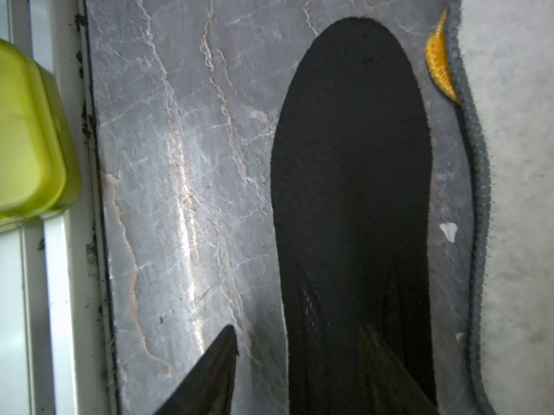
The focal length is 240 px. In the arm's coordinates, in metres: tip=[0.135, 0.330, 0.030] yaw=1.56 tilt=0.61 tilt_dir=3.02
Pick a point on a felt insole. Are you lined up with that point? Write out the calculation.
Felt insole: pixel (537, 55)
Where the gripper would land if lowered straight down: (292, 327)
Error right in the image ≈ 0.120 m
Error up in the image ≈ 0.124 m
Image right, in the arm's axes = (cos(yaw), sin(yaw)) = (cos(1.56), sin(1.56)) = (0.011, 1.000)
Image up, in the arm's axes = (-sin(yaw), cos(yaw)) = (-1.000, 0.011)
Move = error right × image right + error up × image up = 0.120 × (0.011, 1.000) + 0.124 × (-1.000, 0.011) = (-0.123, 0.121) m
New position = tip + move = (0.135, 0.330) + (-0.123, 0.121) = (0.012, 0.451) m
Length of the move = √((-0.123)² + 0.121²) = 0.173 m
Lined up (within 0.02 m)? 0.173 ≥ 0.02, so no
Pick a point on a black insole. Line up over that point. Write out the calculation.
Black insole: pixel (351, 164)
Where the gripper would land if lowered straight down: (292, 327)
Error right in the image ≈ 0.028 m
Error up in the image ≈ 0.073 m
Image right, in the arm's axes = (cos(yaw), sin(yaw)) = (cos(1.56), sin(1.56)) = (0.011, 1.000)
Image up, in the arm's axes = (-sin(yaw), cos(yaw)) = (-1.000, 0.011)
Move = error right × image right + error up × image up = 0.028 × (0.011, 1.000) + 0.073 × (-1.000, 0.011) = (-0.073, 0.029) m
New position = tip + move = (0.135, 0.330) + (-0.073, 0.029) = (0.062, 0.359) m
Length of the move = √((-0.073)² + 0.029²) = 0.079 m
Already lined up (within 0.02 m)? 0.079 ≥ 0.02, so no
